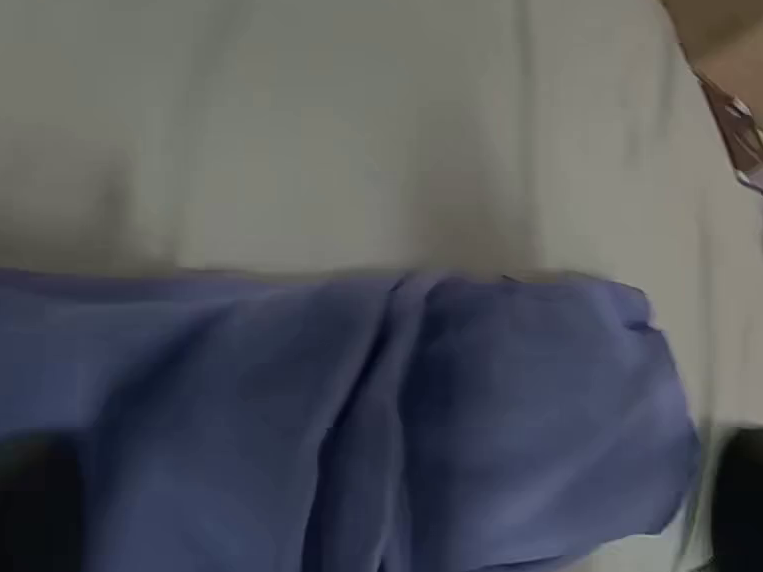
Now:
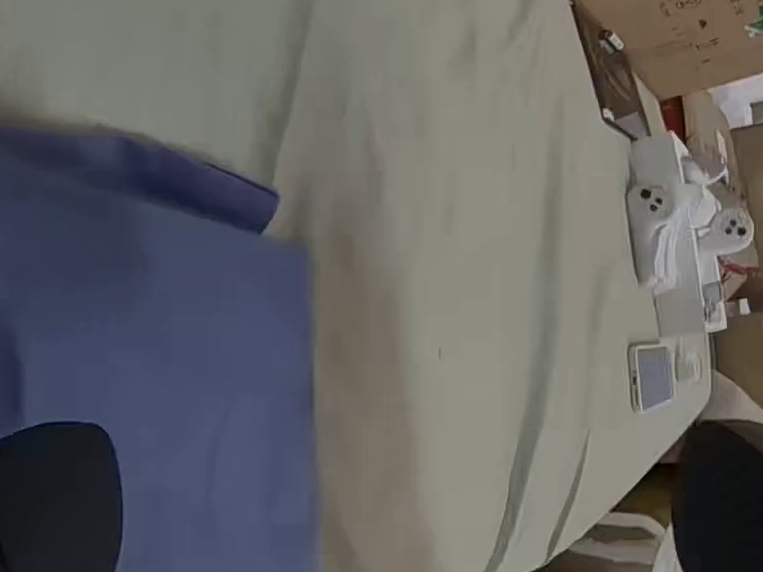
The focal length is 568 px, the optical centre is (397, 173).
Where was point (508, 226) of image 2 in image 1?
[677, 287]
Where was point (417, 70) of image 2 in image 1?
[604, 175]
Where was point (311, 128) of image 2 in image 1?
[549, 233]
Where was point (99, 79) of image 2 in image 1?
[431, 219]
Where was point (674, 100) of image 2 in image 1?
out of view
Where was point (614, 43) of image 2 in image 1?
[739, 107]
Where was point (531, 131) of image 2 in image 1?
[685, 206]
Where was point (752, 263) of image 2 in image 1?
out of view
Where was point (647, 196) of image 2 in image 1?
out of view
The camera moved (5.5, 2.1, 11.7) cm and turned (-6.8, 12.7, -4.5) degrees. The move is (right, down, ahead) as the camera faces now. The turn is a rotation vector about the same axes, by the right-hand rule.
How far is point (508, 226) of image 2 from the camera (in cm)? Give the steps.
Match in image 1: (677, 287)
Lens distortion: too large to triangulate
Estimated depth ≈ 39.8 cm
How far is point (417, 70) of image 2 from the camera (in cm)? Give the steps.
Match in image 1: (604, 175)
Lens distortion: too large to triangulate
Estimated depth ≈ 34.9 cm
